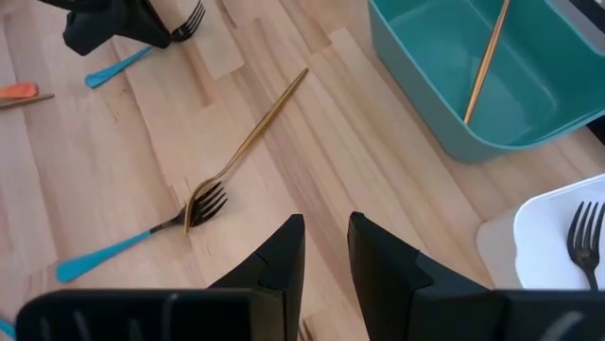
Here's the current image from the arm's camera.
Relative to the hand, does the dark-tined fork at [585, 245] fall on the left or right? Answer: That's right.
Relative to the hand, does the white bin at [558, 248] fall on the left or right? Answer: That's right.
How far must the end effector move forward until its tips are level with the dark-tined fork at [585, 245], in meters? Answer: 0.118 meters or so.
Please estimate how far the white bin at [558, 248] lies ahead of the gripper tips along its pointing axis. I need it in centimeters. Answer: The white bin at [558, 248]: 12.1 centimeters.
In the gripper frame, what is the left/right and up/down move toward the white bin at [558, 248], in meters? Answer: The gripper should go 0.207 meters right and 0.095 meters down.
